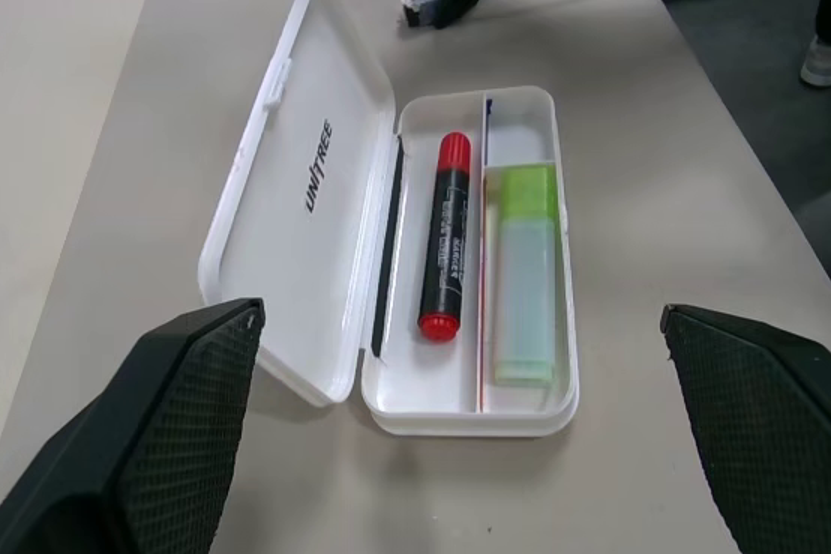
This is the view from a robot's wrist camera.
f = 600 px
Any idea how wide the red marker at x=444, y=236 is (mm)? ~17 millimeters
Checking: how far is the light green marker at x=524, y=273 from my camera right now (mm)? ~271 millimeters
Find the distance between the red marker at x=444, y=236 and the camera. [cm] ~28 centimeters
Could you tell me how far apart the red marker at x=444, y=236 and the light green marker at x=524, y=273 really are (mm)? ~41 millimeters
